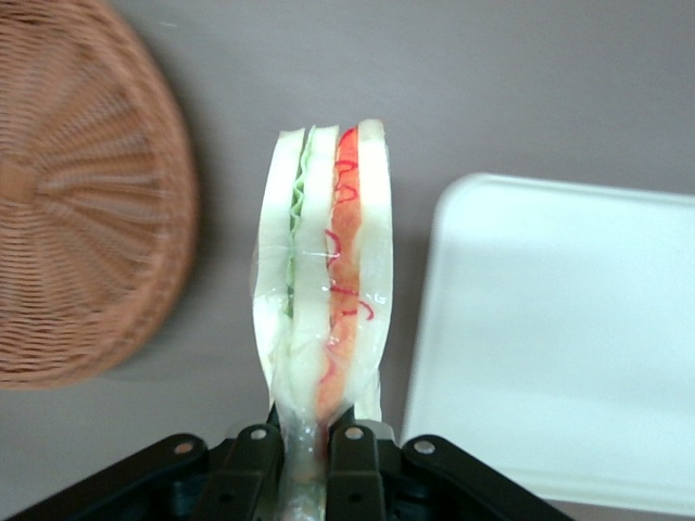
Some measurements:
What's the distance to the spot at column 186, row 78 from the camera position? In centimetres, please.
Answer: That's 29.8 cm.
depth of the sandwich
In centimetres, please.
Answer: 13.7 cm from the camera.
